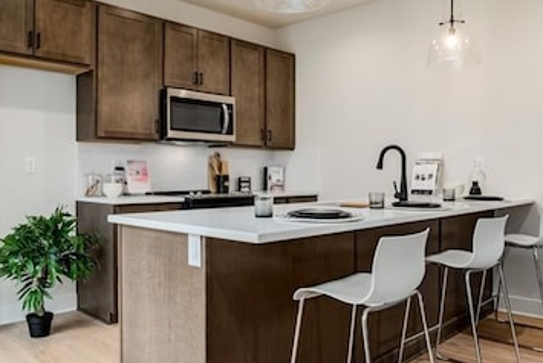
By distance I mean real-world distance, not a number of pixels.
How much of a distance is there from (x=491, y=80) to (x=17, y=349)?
12.6ft

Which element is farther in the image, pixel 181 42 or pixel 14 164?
pixel 181 42

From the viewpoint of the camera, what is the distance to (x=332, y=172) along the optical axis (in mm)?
4955

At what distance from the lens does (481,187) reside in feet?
13.1

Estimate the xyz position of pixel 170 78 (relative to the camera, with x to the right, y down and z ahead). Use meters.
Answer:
(-0.84, -0.85, 4.09)

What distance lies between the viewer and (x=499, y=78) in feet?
12.8

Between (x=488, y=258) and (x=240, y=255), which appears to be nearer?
(x=240, y=255)

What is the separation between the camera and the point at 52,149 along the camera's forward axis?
12.1 ft

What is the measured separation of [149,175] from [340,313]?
8.04 feet

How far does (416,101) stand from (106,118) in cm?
258

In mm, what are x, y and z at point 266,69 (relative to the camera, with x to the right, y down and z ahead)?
(-54, -1114, 4954)

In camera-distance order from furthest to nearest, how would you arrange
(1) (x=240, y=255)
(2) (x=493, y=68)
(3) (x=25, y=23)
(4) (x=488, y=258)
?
1. (2) (x=493, y=68)
2. (3) (x=25, y=23)
3. (4) (x=488, y=258)
4. (1) (x=240, y=255)

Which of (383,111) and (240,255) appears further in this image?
(383,111)

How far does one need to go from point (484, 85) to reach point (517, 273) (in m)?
1.48

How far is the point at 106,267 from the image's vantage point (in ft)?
11.4

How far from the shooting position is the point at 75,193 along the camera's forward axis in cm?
384

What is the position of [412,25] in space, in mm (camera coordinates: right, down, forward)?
(1209, -1350, 4355)

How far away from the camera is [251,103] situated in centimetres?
480

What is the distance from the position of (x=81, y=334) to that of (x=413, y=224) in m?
2.25

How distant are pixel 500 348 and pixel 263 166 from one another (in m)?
2.95

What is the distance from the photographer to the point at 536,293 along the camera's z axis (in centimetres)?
381

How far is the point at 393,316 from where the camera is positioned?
2.81 metres

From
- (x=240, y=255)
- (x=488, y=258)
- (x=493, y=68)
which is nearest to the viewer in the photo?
(x=240, y=255)
